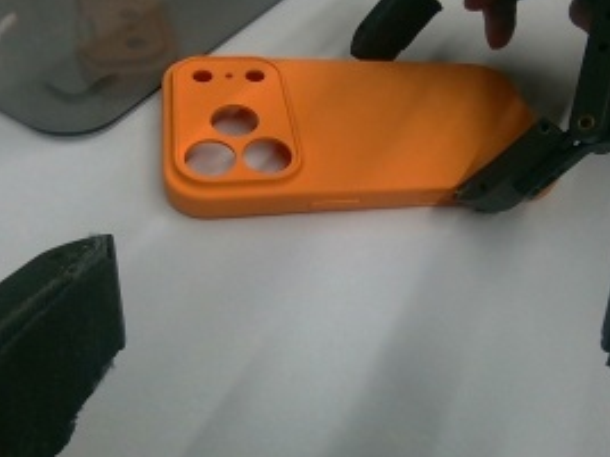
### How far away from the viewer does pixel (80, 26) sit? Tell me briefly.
8.7 inches.

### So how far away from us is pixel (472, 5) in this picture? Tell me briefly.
8.4 inches or so.

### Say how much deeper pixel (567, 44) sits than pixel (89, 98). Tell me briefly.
About 3.0 inches further away.

